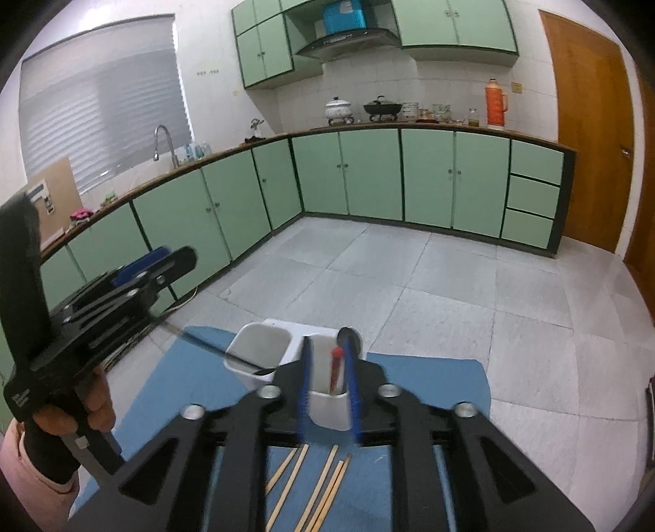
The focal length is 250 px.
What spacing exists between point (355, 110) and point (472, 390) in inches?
93.33

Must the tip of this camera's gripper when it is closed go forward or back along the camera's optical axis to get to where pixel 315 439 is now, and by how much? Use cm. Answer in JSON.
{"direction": "forward", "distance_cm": 15.1}

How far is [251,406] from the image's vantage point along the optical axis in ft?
0.209

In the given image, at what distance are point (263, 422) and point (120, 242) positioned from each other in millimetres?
1448

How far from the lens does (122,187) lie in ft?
4.086

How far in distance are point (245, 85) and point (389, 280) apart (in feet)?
7.373

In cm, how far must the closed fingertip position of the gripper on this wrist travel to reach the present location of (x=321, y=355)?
14.3

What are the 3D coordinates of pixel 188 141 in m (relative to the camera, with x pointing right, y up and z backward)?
(-1.140, 1.124, -1.608)

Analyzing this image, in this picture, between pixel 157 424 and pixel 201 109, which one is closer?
pixel 157 424

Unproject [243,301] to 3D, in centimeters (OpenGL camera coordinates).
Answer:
(-47.9, -13.1, -137.5)

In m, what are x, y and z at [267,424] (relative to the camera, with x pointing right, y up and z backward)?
(-0.017, -0.041, -0.060)

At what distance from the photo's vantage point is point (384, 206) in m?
1.816

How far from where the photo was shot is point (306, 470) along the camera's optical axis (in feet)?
0.801

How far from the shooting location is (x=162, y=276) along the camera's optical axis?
138mm

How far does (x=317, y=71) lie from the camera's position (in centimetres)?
173.6

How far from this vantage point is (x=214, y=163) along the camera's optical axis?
136.8cm

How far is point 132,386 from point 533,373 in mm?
1863

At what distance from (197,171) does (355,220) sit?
128.7cm

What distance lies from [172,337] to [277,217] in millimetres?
1247

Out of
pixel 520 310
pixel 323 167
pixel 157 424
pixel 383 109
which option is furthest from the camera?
pixel 323 167

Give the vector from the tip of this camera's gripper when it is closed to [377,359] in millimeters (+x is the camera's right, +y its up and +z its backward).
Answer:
(77, -89, -244)

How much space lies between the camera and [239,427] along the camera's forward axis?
5.4cm

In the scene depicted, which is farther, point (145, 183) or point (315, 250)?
point (315, 250)

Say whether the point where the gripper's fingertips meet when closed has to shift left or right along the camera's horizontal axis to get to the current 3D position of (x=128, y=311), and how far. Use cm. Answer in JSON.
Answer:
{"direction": "left", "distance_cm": 10.1}

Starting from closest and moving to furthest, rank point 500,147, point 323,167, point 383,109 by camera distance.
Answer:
point 500,147
point 383,109
point 323,167

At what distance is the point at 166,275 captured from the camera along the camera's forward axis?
0.141 meters

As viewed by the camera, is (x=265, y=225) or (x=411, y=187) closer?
(x=411, y=187)
